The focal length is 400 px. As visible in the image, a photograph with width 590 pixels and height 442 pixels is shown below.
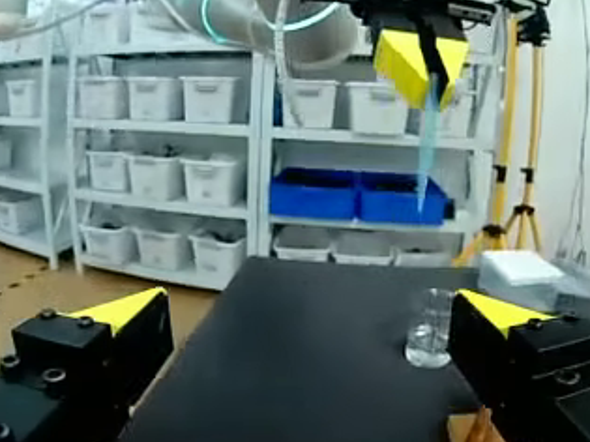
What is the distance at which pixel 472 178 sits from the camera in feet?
7.183

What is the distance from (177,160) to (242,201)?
41.1cm

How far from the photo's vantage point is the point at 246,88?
6.647ft

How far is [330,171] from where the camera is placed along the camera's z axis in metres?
2.370

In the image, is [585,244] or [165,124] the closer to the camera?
[165,124]

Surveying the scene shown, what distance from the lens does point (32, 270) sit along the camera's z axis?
219.3 centimetres

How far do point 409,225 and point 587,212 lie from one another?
1.516 metres

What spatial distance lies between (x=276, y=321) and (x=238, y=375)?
13.5 cm

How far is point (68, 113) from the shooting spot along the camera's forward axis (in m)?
2.000

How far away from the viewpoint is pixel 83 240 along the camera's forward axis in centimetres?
228.2

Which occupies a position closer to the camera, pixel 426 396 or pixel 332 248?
pixel 426 396

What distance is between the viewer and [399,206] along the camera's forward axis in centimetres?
179.9

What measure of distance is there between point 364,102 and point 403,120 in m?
0.200

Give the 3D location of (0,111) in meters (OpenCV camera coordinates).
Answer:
(-2.248, -0.714, 2.307)

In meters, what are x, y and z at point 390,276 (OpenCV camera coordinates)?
(0.174, 0.105, 0.713)

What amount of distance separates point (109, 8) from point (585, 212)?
130.10 inches

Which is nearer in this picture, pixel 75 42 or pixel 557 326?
pixel 557 326

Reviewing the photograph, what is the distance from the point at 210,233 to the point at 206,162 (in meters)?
0.489

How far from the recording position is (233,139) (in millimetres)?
2369

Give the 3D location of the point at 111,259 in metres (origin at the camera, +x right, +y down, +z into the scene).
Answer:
(-1.088, 0.259, 2.180)

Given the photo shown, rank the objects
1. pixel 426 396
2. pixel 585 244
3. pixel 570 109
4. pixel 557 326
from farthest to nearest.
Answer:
pixel 585 244, pixel 570 109, pixel 426 396, pixel 557 326

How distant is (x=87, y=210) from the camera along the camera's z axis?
236.9cm

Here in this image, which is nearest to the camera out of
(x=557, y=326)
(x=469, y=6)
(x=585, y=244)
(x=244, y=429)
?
(x=557, y=326)
